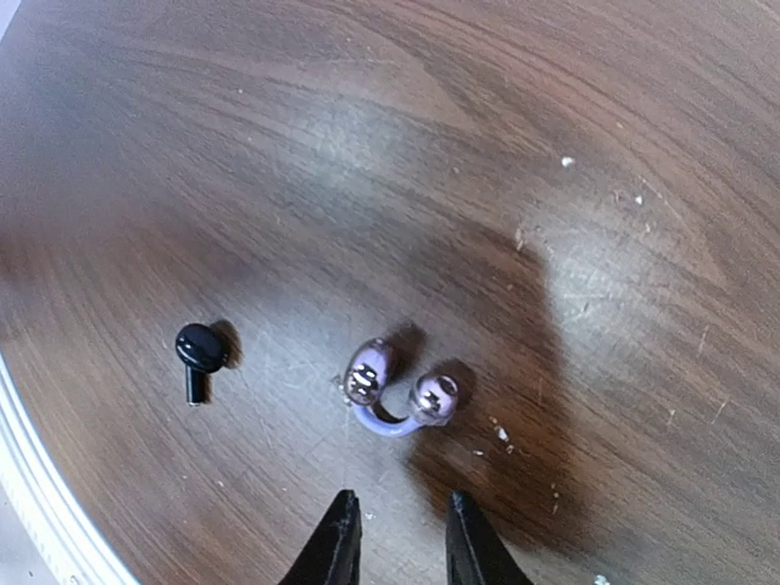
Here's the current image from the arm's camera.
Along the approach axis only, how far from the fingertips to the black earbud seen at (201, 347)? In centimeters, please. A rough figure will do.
about 5 cm
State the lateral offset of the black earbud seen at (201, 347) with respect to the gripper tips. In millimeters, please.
left: 67 mm
